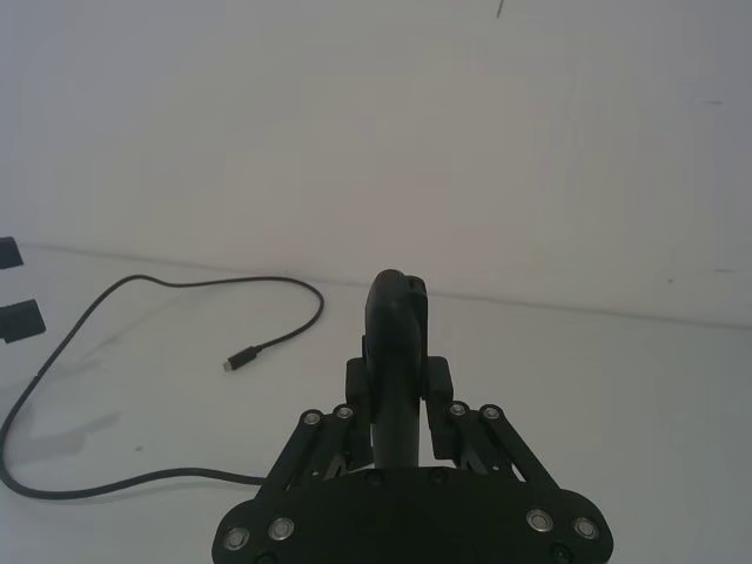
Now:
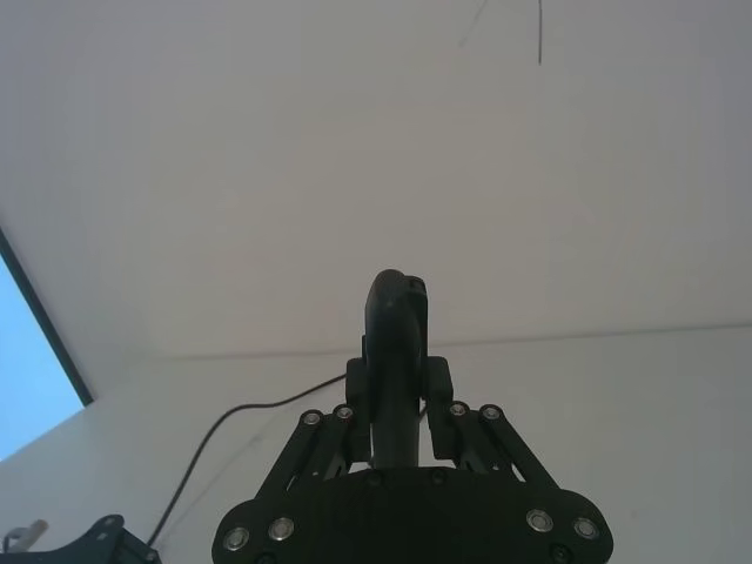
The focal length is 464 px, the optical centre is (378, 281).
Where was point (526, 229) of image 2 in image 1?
[443, 183]
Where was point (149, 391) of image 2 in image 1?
out of view
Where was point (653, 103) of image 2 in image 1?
[586, 91]
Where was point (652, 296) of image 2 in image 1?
[536, 273]
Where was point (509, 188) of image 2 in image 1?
[437, 137]
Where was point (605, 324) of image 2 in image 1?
[490, 291]
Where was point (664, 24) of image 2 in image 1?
[616, 16]
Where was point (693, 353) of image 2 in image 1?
[559, 328]
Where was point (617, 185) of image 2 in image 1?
[535, 161]
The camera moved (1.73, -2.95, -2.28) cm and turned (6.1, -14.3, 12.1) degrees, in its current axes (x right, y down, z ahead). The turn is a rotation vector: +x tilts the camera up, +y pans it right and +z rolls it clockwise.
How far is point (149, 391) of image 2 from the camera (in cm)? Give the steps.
In image 1: out of view, so can't triangulate
Depth by eye: about 73.9 cm
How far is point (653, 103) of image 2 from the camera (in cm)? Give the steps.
In image 1: (586, 91)
Lens distortion: small
Without the rotation = (586, 91) rotated by (-6.1, 14.3, -12.1) degrees = (684, 68)
Parallax in y = 68 - 103 = -35 px
Pixels from centre = 68 - 281 = -213 px
Depth = (focal length * move down - pixels from centre * move ahead) / parallax = (464 * (-2.95) - (-213) * (-2.28)) / (-35) = (-1368.8 - 485.64) / (-35) = -1854.44 / (-35) = 53.0 cm
